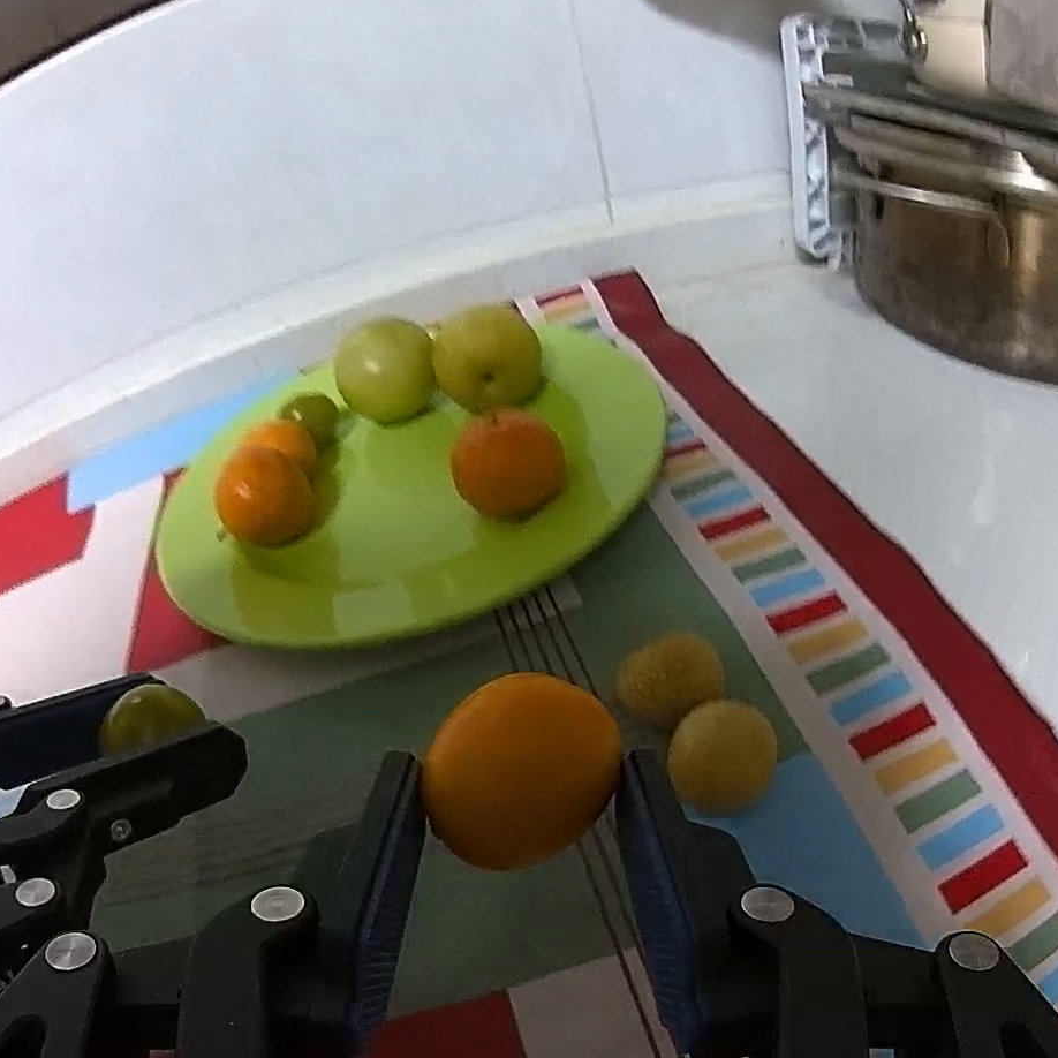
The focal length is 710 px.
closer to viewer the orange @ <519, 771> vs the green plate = orange
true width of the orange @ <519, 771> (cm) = 3.4
